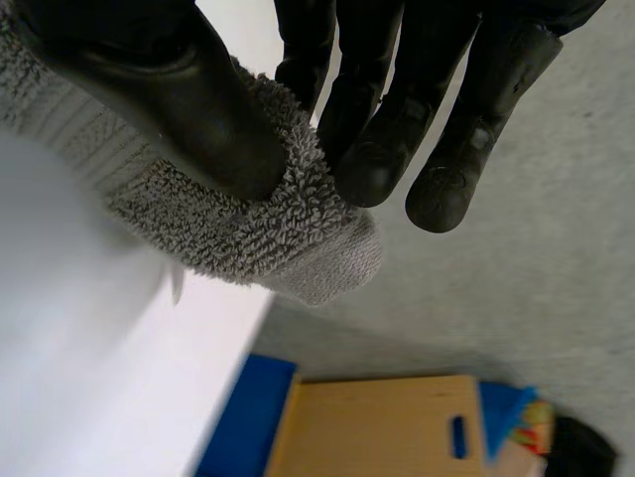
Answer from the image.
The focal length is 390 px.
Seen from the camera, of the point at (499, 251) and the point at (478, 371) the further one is the point at (478, 371).
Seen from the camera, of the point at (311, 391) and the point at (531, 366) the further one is the point at (311, 391).
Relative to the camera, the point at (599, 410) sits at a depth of 86 cm.
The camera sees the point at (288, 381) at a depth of 97 cm.
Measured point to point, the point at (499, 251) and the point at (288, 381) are 58 cm apart.
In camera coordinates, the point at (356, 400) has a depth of 92 cm.
